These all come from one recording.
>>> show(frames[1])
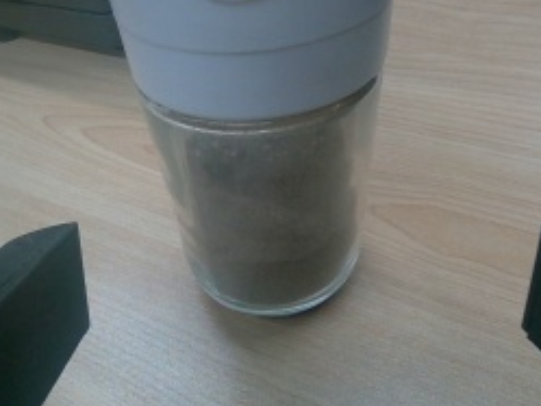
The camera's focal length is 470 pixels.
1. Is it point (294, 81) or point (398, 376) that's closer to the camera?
point (294, 81)
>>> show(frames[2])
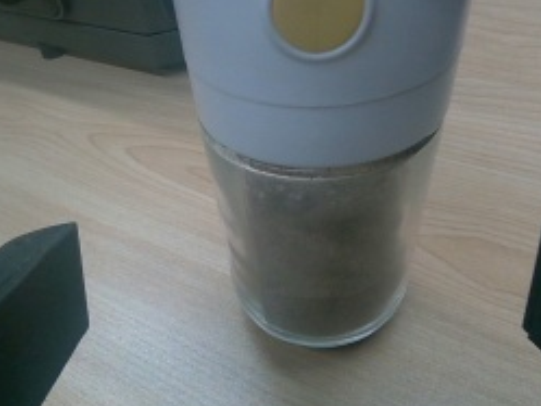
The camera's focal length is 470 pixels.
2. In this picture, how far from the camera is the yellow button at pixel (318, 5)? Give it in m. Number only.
0.065
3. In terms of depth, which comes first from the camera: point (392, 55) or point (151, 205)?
point (392, 55)
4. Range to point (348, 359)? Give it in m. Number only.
0.138
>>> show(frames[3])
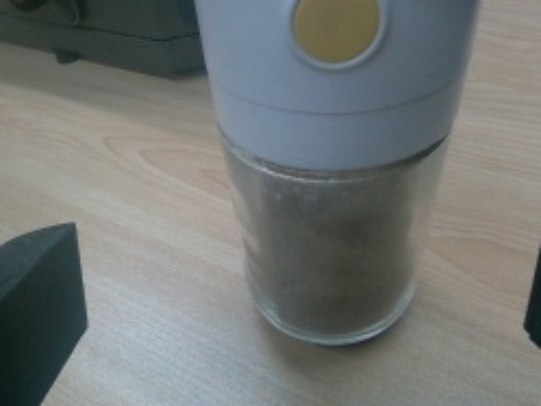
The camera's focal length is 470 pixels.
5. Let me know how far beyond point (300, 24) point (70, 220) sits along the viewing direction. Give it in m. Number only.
0.127
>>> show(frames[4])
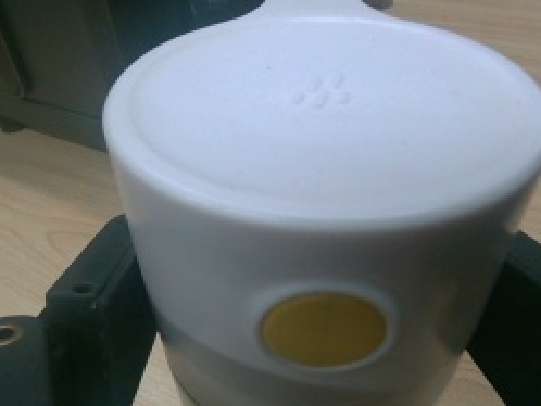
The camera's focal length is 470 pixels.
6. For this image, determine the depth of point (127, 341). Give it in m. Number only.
0.075
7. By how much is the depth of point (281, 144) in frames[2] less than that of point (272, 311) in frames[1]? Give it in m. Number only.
0.047
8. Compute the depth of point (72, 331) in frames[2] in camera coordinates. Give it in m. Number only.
0.088
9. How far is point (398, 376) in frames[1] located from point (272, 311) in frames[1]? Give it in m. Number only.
0.038
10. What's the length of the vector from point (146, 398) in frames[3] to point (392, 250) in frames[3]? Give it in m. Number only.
0.085
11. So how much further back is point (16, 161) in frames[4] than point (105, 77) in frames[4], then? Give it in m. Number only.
0.042
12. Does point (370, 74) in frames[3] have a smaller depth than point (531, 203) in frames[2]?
yes
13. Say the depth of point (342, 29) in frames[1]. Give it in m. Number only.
0.076
